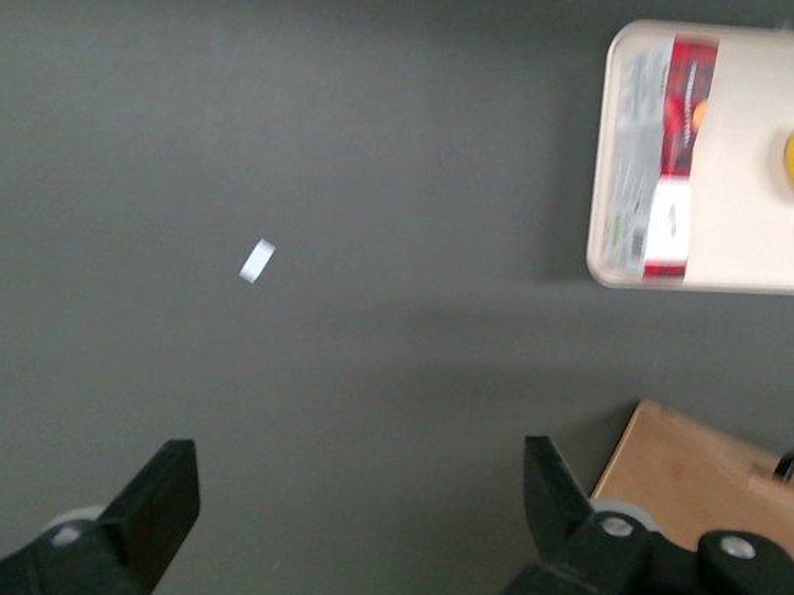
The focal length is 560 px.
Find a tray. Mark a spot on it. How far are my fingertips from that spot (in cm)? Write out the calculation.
Where the fingertips would meet: at (355, 441), depth ≈ 16.3 cm
Tray: at (754, 249), depth ≈ 60.4 cm
Forward = object depth − fingertip depth = 60.4 − 16.3 = 44.1 cm
Right of the fingertips ≈ 40.0 cm
Down from the fingertips ≈ -6.6 cm
Distance = √(forward² + right² + down²) = √(44.1² + 40.0² + (-6.6)²) = 59.9 cm
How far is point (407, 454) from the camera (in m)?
0.612
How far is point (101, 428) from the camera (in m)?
0.584
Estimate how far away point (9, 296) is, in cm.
55.7
